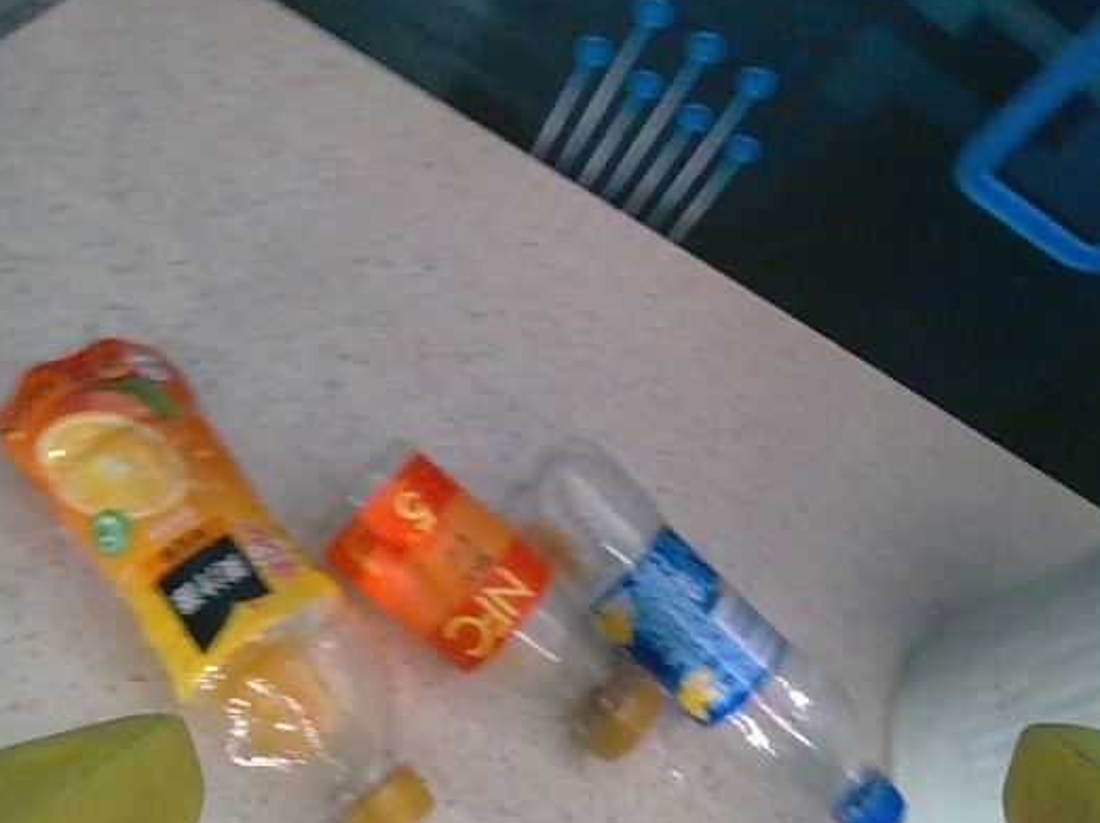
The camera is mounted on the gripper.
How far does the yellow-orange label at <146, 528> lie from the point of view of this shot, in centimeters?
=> 27.3 cm
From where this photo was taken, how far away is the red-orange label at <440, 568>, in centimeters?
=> 31.3 cm
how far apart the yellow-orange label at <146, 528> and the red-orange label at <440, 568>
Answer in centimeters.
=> 10.1 cm
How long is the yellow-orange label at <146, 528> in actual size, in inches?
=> 4.7 in
